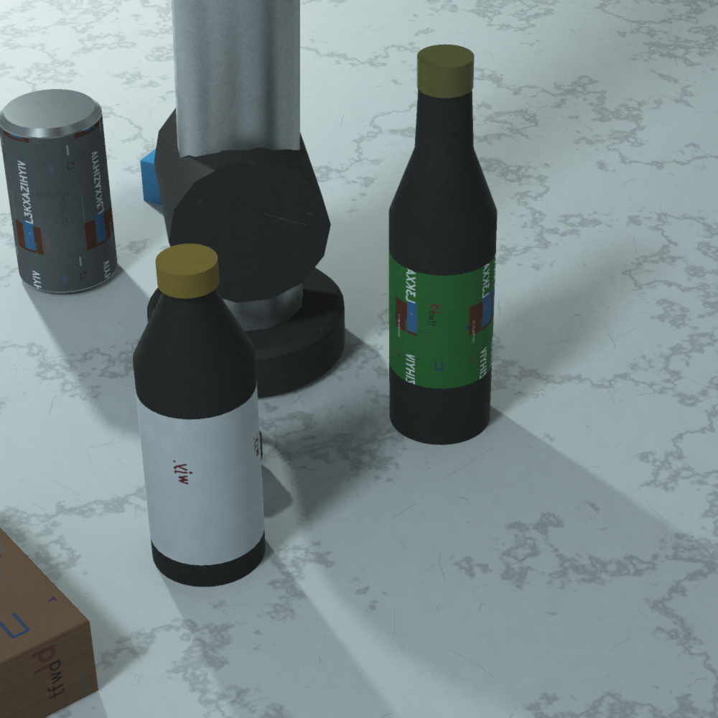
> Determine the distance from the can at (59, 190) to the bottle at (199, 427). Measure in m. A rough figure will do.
0.31
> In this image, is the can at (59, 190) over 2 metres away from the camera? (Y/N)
N
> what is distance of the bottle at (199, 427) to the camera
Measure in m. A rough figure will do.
0.87
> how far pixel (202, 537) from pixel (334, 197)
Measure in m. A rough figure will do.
0.43
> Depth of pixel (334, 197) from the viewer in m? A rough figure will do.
1.28
